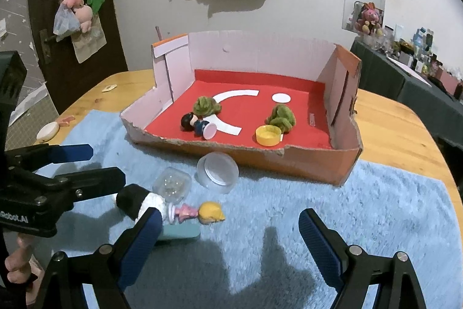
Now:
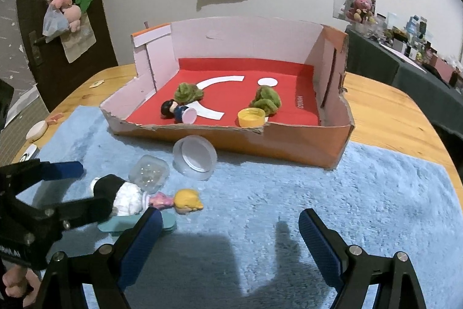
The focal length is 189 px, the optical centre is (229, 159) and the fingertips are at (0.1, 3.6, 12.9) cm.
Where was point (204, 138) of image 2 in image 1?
[228, 155]
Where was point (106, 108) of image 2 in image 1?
[126, 118]
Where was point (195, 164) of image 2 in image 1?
[217, 178]
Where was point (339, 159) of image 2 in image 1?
[347, 177]
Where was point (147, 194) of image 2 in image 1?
[172, 205]
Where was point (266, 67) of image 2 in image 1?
[279, 82]
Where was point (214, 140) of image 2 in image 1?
[235, 157]
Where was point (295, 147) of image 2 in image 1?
[308, 166]
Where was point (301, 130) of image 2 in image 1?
[315, 152]
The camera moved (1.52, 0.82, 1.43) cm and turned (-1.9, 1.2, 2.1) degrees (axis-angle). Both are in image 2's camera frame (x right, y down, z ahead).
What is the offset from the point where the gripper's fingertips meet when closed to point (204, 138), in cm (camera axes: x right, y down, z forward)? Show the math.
Match in image 1: (228, 155)
Lens distortion: small
Without the rotation = (228, 155) rotated by (1.9, -1.2, -2.1) degrees = (224, 149)
Disparity in x = 224 - 204 = 20 px
Pixels from centre = 224 - 229 = -5 px
Depth = (focal length × move right - pixels from centre × move ahead) / disparity = (189 × 1.52 - (-5) × 1.43) / 20 = (287.28 - (-7.15)) / 20 = 294.43 / 20 = 14.7 cm
Right of the camera = (x - centre x) × depth / focal length = (204 - 229) × 14.7 / 189 = -1.9 cm
Down from the camera = (y - centre y) × depth / focal length = (138 - 159) × 14.7 / 189 = -1.6 cm
Offset = (right, down, depth) - fingertips = (-1.9, -1.6, 14.7) - (0.1, 3.6, 12.9) = (-2.0, -5.2, 1.8) cm
If I closed now, would that point be between the fingertips? no
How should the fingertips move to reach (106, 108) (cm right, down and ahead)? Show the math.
Match in image 1: (126, 118)
Lens distortion: too large to triangulate
Depth ≈ 19.6 cm
Right of the camera ≈ -15.6 cm
Down from the camera ≈ -6.4 cm
Offset = (right, down, depth) - fingertips = (-15.6, -6.4, 19.6) - (0.1, 3.6, 12.9) = (-15.7, -10.0, 6.7) cm
If I closed now, would that point be between the fingertips? no
